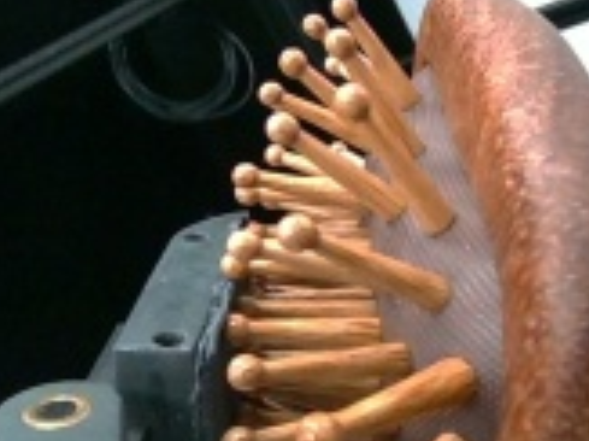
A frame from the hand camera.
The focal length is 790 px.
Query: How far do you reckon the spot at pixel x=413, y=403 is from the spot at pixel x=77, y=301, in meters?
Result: 1.28 metres
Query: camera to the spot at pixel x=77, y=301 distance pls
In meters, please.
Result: 1.30 metres
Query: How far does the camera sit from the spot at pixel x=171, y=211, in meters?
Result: 1.40 metres
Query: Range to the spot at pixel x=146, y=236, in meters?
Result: 1.37 metres
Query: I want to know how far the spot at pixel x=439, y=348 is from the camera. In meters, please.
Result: 0.09 metres
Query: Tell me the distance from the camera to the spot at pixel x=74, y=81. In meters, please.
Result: 1.32 metres
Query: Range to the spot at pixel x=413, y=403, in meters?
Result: 0.08 metres
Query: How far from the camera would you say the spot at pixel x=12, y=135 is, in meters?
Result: 1.26 metres
